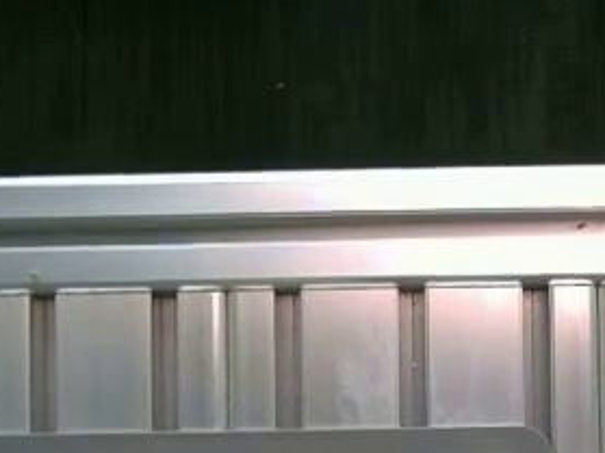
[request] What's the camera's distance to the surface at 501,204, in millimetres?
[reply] approx. 269 millimetres
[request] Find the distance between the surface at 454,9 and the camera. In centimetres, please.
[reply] approx. 113.1 centimetres
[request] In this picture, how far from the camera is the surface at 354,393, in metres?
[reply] approx. 0.268 metres
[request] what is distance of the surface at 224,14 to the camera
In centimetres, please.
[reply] approx. 117.3 centimetres
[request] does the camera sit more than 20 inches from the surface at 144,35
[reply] yep
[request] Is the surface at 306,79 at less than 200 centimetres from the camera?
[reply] yep
